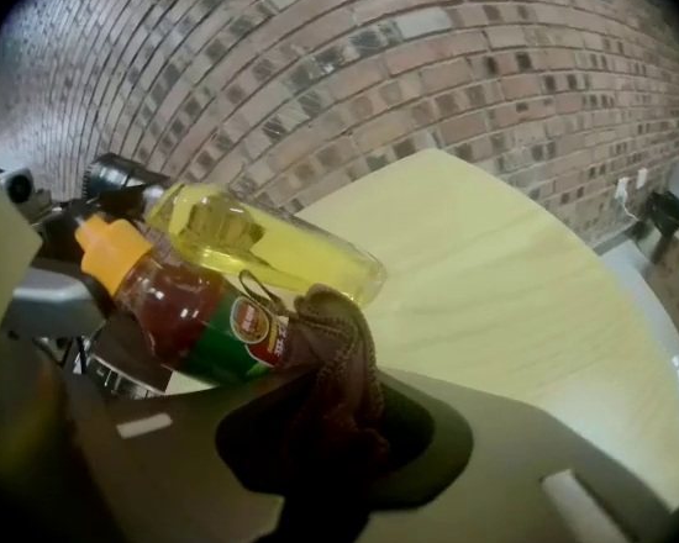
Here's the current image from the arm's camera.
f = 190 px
From this vantage point, how far off is the spot at pixel (411, 277)? I need it in millimetres. Leave out the unit. Answer: 154
Would you say the tabletop located at (510, 274) lies more than 67 millimetres from where the camera is? Reply YES or NO. Answer: YES.
Any idea how far the tabletop located at (510, 274) is from the spot at pixel (273, 149)? I need it in millimetres. Leave out the unit. Answer: 482
Determine the distance from the spot at pixel (377, 183) to the spot at pixel (501, 294). I need it in millimetres. Leave out the unit. Answer: 309
How much distance separates the camera from the spot at pixel (427, 211)? I need it in millimetres. Leave out the unit. Answer: 202
Estimate how far from the lens the spot at pixel (384, 219) is. I need it in millimetres. Leave out the unit. Answer: 241
